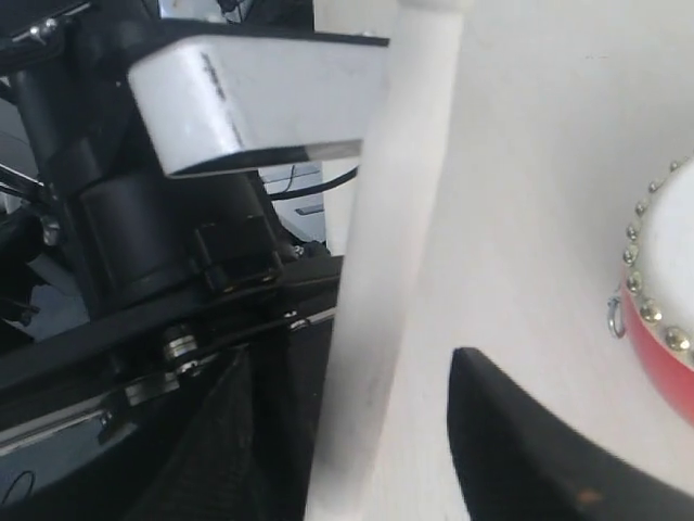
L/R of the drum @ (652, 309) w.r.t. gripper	right
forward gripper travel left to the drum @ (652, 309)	3.1 in
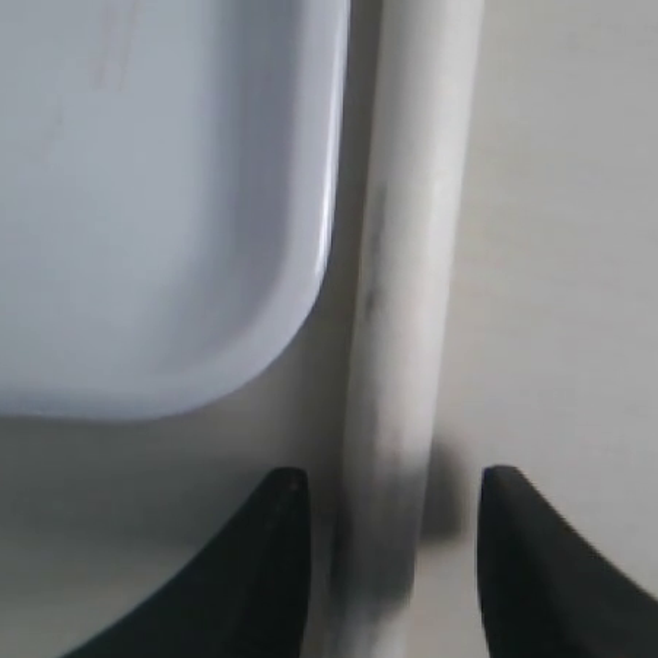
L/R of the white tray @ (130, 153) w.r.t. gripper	left
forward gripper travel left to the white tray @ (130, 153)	0.4 in
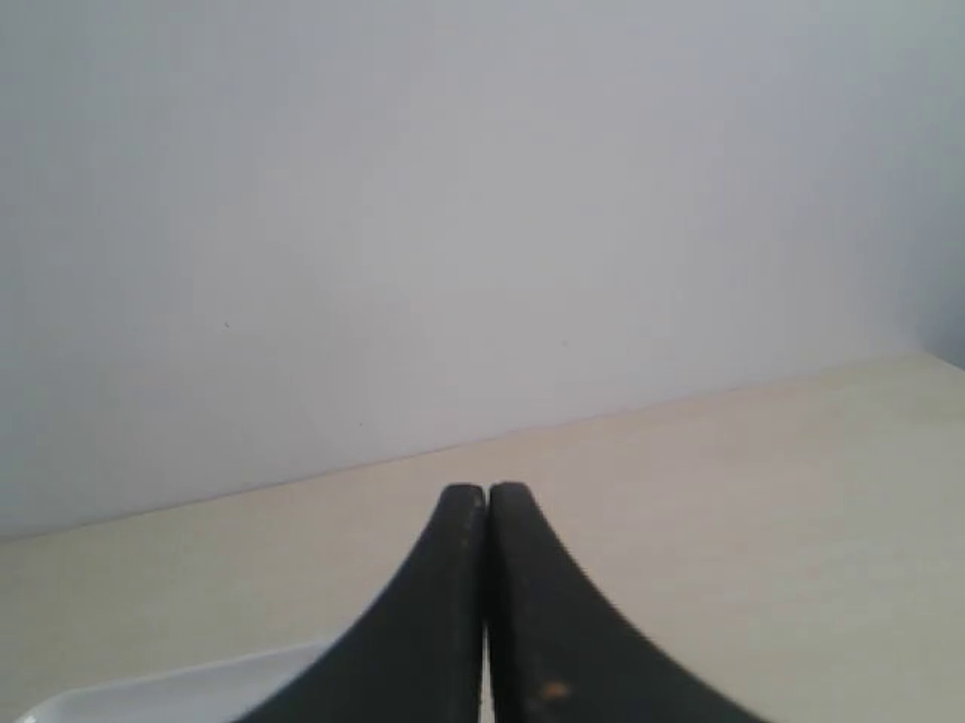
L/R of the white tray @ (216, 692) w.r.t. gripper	left
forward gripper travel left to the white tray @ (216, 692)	9.9 in
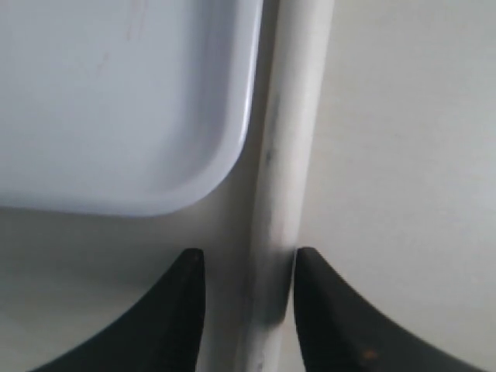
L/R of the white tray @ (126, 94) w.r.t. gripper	left
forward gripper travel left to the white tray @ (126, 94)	0.4 in
